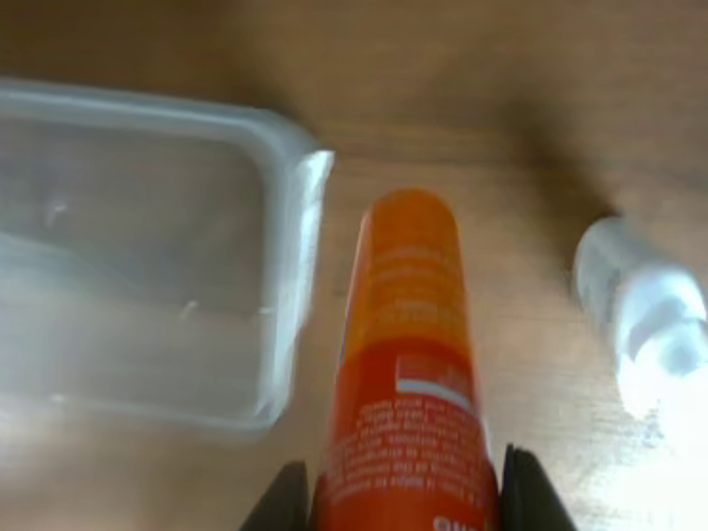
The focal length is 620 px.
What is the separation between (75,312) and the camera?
1.246 feet

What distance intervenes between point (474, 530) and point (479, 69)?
0.909 ft

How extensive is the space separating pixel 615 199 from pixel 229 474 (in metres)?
0.283

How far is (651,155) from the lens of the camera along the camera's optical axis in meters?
0.309

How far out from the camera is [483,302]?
0.342 meters

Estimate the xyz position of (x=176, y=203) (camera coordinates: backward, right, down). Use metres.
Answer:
(-0.352, -0.100, -0.035)

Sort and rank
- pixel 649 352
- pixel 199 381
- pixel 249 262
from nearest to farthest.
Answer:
pixel 649 352 → pixel 249 262 → pixel 199 381

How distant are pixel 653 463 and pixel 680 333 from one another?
0.175m

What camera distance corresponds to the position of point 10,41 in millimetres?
341

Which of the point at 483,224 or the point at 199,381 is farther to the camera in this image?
the point at 199,381

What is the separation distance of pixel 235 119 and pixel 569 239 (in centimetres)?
19.0

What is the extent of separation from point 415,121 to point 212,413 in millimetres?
214

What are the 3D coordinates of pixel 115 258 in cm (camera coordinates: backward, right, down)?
(-36.6, -14.0, -0.4)

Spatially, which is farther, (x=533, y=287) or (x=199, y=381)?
(x=199, y=381)

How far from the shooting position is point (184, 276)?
363 millimetres

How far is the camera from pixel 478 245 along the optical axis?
334mm

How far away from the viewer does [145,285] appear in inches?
14.49

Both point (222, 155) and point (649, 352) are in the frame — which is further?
point (222, 155)

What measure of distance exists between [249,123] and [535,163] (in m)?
0.153

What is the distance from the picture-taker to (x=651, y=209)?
31.6 cm

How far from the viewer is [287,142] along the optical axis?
1.095 ft

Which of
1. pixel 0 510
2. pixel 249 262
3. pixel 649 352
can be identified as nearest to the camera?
pixel 649 352

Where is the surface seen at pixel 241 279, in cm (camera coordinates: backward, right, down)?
(-35.8, -6.4, 0.8)
